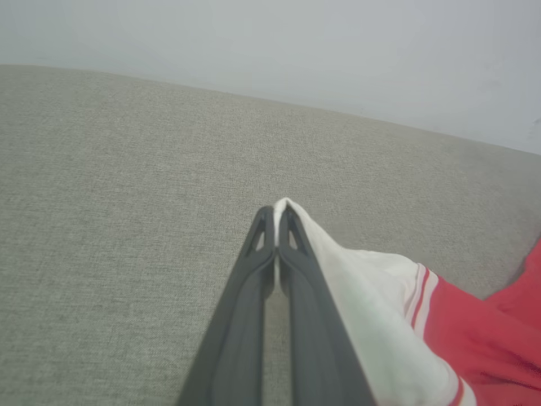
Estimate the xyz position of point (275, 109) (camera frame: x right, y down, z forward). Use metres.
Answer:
(0.007, -0.134, 0.388)

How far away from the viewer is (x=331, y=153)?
1.043 ft

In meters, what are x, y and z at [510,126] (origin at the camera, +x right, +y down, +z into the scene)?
(0.607, -0.194, 0.635)

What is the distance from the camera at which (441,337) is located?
7.30 inches

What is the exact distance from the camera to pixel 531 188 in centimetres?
36.9

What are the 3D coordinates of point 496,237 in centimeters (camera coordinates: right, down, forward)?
(23.6, 3.7, 26.9)

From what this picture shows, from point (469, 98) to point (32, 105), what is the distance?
77.0cm

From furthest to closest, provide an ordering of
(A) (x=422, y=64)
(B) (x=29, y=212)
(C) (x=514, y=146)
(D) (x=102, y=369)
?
1. (C) (x=514, y=146)
2. (A) (x=422, y=64)
3. (B) (x=29, y=212)
4. (D) (x=102, y=369)

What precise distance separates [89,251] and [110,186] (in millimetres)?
60

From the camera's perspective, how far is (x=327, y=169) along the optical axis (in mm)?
292

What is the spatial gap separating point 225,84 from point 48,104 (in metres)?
0.319

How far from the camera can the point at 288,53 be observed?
1.657 feet

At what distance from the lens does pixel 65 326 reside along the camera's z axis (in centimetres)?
15.5

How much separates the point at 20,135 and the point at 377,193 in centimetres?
34.3

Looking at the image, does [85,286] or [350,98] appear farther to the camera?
[350,98]

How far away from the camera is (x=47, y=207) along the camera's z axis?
20.1 cm

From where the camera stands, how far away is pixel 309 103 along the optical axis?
1.894 feet

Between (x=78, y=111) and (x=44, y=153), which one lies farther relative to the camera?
(x=78, y=111)

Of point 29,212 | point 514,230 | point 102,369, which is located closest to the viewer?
point 102,369

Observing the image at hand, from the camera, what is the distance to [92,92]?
1.076ft

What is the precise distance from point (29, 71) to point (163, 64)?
0.217m

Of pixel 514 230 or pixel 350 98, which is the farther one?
pixel 350 98

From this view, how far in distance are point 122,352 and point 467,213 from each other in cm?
33.3
